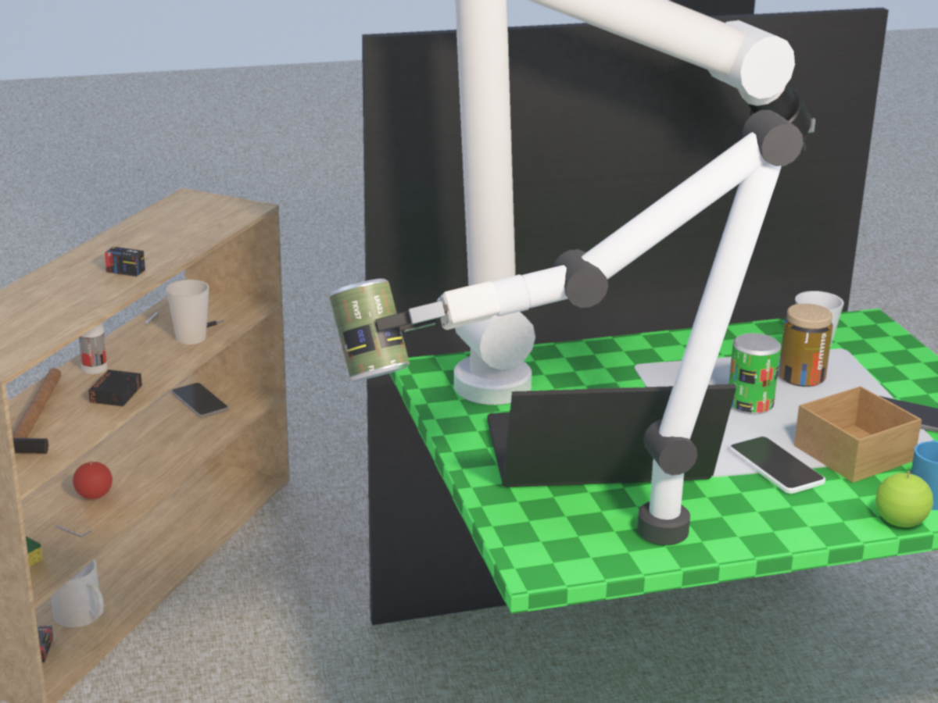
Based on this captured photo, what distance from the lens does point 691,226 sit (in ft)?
9.039

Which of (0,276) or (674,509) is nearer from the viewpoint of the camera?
(674,509)

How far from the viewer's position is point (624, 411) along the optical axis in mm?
2097

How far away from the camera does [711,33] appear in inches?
89.47

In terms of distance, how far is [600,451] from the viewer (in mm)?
2156

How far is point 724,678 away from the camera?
281.5 cm

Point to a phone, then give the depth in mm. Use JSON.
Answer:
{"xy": [777, 465], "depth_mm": 2249}

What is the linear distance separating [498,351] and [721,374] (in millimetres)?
399

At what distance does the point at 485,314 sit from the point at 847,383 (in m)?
0.906

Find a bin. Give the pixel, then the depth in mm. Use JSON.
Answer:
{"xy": [860, 422], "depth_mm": 2363}

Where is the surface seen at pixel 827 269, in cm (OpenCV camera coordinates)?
(67.0, -15.4, 287.2)

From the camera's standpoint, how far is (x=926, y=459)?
2.140 metres

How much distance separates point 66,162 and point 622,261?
3.845 metres

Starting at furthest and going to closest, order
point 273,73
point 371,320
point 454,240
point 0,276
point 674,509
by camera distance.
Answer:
point 273,73 → point 0,276 → point 454,240 → point 674,509 → point 371,320

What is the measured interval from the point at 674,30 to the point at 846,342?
0.705 metres

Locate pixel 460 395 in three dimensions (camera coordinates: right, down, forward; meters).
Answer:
(-0.013, 0.070, 2.443)

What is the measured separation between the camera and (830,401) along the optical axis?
91.31 inches

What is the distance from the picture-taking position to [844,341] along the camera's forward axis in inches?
104.67

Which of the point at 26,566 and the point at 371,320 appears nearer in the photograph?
the point at 371,320
